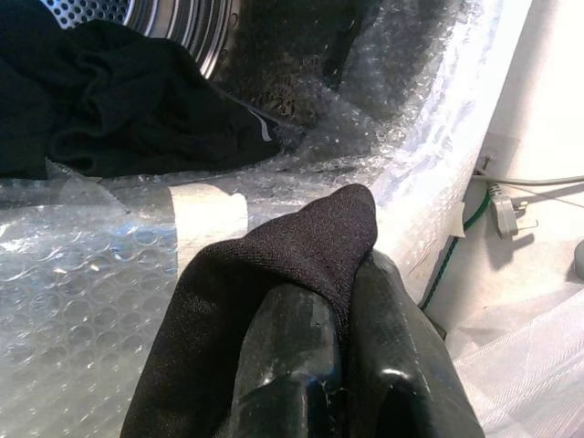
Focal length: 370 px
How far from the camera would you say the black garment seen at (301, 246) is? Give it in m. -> Its depth is about 0.076m.
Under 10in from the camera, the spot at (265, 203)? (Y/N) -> Y
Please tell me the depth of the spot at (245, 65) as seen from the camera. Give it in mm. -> Somewhere near 649mm.
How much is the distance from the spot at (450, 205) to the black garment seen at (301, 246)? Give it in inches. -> Roughly 9.5in.
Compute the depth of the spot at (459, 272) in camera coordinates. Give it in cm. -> The depth is 53.1cm.
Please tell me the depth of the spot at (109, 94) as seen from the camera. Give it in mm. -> Its depth is about 253mm.
